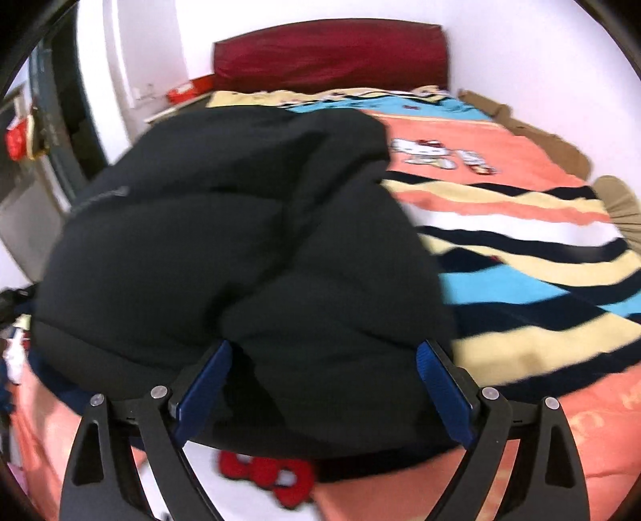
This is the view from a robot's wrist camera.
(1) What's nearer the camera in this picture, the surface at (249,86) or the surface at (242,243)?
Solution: surface at (242,243)
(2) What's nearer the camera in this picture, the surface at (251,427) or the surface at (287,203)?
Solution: surface at (251,427)
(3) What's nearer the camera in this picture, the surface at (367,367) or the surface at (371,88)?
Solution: surface at (367,367)
